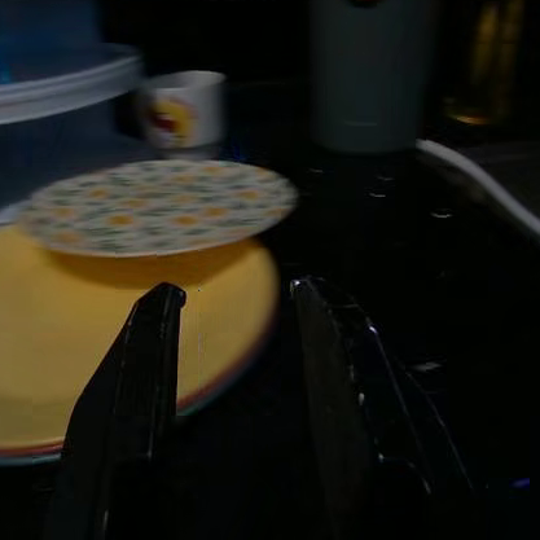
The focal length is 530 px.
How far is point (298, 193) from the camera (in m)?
0.442
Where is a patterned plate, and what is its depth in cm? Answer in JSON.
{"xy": [159, 206], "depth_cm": 37.4}
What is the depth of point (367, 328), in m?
0.085
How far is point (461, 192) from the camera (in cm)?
42.0
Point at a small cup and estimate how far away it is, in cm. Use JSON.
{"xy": [181, 113], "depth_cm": 49.1}
